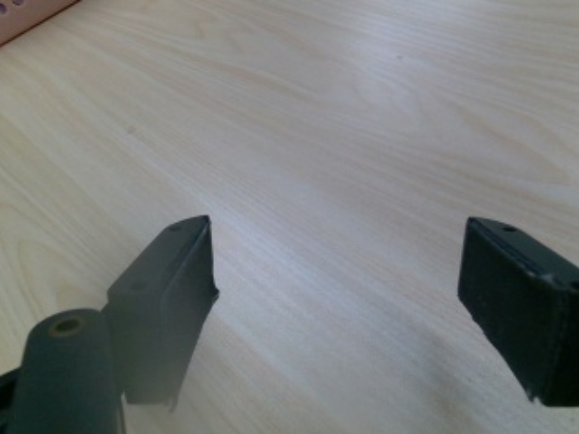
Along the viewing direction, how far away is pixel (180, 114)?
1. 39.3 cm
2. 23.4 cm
2. 23.4 cm
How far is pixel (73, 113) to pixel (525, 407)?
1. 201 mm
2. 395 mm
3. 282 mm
3. 282 mm
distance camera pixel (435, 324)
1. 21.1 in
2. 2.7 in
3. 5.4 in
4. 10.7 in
3. 5.4 in
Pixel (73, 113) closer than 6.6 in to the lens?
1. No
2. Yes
1. No
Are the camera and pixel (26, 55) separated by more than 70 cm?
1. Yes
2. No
2. No
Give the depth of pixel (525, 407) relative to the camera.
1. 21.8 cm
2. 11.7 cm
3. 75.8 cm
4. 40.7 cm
2. 11.7 cm
